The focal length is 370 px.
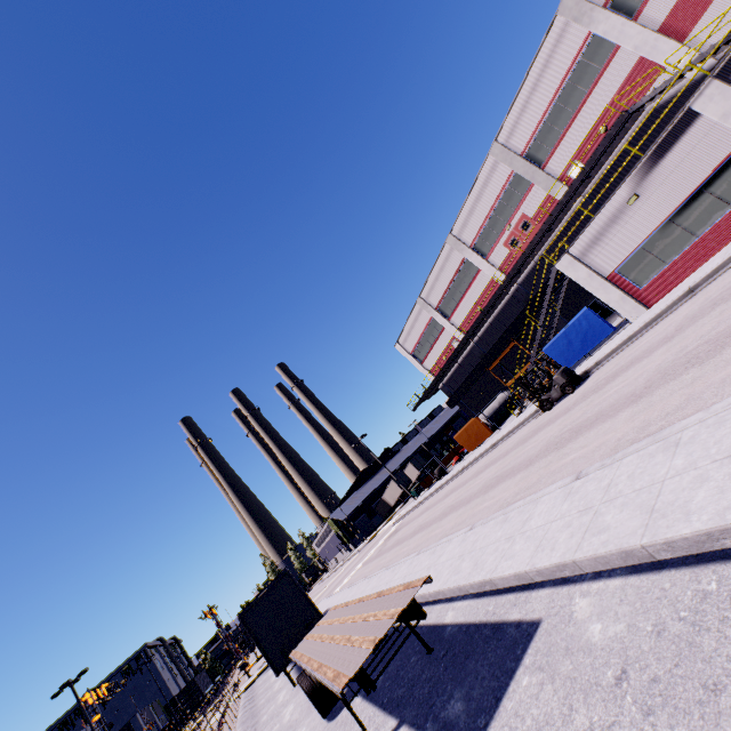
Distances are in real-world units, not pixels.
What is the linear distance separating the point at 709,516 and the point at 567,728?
277 centimetres

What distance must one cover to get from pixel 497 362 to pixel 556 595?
30.0 m

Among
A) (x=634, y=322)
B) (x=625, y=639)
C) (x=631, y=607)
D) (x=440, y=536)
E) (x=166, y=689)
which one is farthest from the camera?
(x=166, y=689)

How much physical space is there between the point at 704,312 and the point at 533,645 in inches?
447

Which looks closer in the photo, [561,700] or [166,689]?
[561,700]

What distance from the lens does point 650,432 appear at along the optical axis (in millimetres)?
7582

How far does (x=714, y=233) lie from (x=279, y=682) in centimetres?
3234

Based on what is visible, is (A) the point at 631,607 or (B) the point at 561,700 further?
(A) the point at 631,607

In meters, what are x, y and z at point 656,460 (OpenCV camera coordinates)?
(4.66, 1.53, 5.86)

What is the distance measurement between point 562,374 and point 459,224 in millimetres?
19169

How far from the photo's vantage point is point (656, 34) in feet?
62.9

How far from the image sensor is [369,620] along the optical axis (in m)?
7.25

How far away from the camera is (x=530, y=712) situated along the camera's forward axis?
4.55 metres

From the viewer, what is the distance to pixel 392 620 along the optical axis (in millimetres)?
5934

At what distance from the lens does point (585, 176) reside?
22984 mm

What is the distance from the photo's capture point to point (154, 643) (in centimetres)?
7538

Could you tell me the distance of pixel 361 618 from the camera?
7.96 metres

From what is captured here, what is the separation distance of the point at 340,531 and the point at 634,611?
241ft

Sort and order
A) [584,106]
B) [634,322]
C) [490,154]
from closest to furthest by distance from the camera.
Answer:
1. [634,322]
2. [584,106]
3. [490,154]

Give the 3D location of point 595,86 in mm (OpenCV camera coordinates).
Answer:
(13794, -16738, 21906)

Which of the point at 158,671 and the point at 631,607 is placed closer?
the point at 631,607

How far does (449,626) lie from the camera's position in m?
8.54

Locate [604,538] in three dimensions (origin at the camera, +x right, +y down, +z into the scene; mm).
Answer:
(3463, 2504, 5289)
